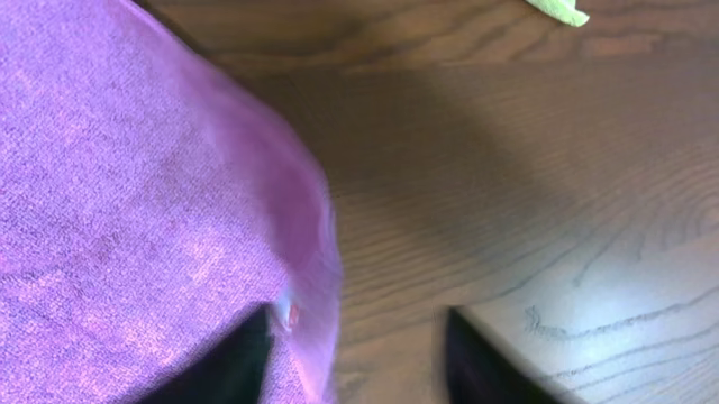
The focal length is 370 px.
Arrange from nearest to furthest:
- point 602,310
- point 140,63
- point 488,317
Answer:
point 140,63, point 488,317, point 602,310

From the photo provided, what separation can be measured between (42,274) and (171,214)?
60 mm

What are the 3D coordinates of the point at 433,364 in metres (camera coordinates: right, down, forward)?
(0.048, 0.103, 0.227)

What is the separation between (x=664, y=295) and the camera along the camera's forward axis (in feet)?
1.01

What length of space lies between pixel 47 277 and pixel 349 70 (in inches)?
7.71

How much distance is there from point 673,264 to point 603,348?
0.375 ft

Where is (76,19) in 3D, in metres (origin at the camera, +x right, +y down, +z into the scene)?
(-0.143, -0.093, 0.185)

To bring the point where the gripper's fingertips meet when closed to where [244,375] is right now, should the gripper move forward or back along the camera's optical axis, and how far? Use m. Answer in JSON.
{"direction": "back", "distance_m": 0.029}

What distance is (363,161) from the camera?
0.755 ft

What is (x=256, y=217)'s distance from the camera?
0.666 feet

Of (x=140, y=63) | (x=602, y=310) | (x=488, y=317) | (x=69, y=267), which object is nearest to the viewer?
(x=69, y=267)

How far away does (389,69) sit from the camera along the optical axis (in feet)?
0.81

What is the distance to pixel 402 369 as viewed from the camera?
22.0 centimetres

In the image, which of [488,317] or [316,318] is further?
[488,317]

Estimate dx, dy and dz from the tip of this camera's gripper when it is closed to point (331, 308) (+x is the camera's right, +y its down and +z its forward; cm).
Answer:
(-1.4, 2.7, 11.6)

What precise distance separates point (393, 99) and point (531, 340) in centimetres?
19.4

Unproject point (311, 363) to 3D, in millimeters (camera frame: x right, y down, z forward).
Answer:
(-25, 91, 202)

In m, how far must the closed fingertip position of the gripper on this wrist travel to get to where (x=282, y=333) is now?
0.12

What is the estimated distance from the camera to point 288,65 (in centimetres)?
22.1

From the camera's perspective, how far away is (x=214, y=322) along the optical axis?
0.617 ft

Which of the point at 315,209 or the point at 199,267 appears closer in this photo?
the point at 199,267

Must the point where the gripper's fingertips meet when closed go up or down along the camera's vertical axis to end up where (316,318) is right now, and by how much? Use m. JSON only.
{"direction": "down", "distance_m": 0.032}

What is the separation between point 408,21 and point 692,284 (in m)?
0.34

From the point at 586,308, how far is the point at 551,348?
0.154 ft

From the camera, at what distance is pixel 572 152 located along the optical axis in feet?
0.97

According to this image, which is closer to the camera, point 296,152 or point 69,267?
point 69,267

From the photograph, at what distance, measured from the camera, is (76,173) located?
0.18 metres
